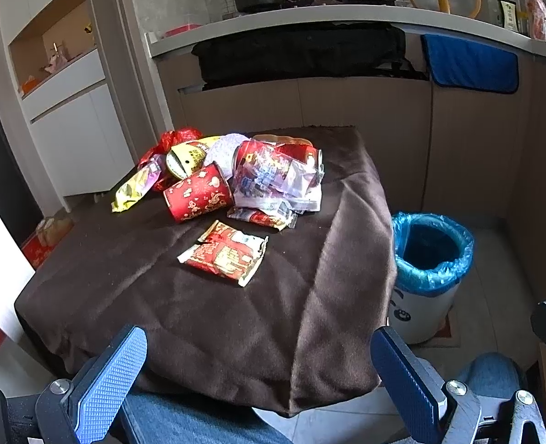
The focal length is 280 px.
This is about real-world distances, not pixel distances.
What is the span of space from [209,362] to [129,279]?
161mm

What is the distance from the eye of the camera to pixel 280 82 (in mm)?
866

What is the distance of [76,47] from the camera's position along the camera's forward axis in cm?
125.5

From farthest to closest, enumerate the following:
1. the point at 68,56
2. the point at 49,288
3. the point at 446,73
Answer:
the point at 68,56 → the point at 446,73 → the point at 49,288

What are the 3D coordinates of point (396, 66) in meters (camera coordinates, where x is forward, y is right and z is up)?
(0.729, 0.390, 0.495)

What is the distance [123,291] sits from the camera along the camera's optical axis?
0.29m

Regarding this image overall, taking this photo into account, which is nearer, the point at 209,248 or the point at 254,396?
the point at 254,396

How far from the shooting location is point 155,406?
0.23m

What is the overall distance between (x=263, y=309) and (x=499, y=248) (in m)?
1.16

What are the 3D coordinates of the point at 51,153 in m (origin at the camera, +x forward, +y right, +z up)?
(1.453, -1.500, 0.510)

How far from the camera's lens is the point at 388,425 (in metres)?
0.51

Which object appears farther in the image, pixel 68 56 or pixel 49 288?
pixel 68 56

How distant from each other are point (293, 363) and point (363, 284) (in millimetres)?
104

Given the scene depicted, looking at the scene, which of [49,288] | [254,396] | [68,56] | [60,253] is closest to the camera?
[254,396]

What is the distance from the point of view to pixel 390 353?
0.299 feet

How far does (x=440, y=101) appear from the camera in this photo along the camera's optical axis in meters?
0.75

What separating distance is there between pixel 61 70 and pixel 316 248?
1688mm

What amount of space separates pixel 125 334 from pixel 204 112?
102.8 centimetres

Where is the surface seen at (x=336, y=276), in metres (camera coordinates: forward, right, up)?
(0.276, 0.065, -0.054)

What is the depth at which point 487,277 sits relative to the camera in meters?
0.81

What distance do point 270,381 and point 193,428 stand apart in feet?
0.36

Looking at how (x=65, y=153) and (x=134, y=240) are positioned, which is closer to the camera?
(x=134, y=240)

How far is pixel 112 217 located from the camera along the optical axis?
1.466 ft
